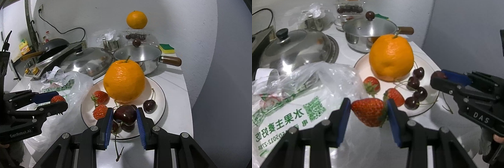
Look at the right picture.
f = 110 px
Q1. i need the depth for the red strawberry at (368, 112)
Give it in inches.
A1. 4.0 inches

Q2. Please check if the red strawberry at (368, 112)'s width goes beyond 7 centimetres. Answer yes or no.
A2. no

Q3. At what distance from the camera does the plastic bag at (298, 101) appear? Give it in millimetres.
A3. 204 millimetres

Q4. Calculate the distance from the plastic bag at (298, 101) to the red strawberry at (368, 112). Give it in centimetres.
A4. 18.2 centimetres

